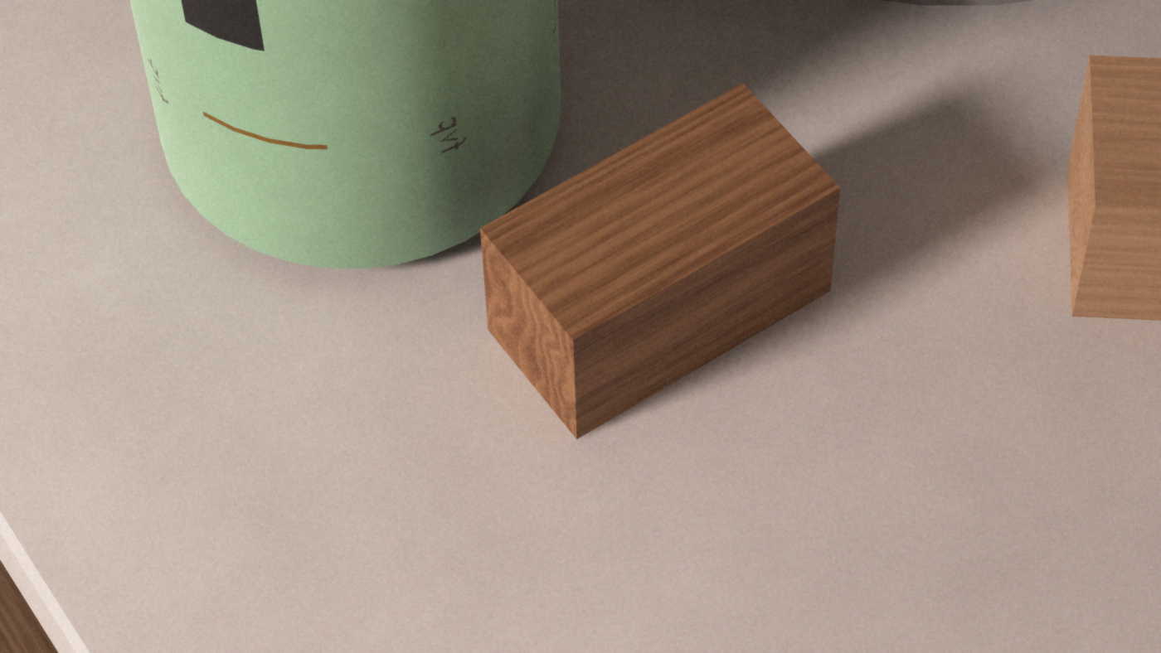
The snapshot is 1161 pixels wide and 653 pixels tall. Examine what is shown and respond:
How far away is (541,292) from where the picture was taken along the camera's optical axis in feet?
1.89

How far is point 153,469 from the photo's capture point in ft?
1.96

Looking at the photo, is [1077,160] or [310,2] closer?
[310,2]

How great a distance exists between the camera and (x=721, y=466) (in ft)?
1.96

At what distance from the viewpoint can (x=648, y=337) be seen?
23.14 inches

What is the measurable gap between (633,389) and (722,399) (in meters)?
0.02

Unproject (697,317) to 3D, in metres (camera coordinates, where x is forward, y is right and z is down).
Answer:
(0.594, 0.024, -0.002)

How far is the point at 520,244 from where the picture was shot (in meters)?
0.58

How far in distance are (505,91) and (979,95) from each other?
4.61 inches

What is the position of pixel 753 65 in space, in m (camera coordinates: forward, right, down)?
(0.656, 0.039, -0.058)

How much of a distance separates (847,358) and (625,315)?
5.9 centimetres

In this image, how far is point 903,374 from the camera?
1.995 feet

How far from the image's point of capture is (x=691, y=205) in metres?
0.59

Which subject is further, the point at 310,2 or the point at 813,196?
the point at 813,196

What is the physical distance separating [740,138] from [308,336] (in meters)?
0.10

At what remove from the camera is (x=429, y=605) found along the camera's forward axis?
1.900 feet

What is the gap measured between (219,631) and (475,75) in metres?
0.12

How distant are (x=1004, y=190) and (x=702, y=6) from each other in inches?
3.27

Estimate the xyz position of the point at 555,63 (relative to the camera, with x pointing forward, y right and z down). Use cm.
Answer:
(62.0, -0.5, -5.6)

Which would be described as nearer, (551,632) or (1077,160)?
(551,632)

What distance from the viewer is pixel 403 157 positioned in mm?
590
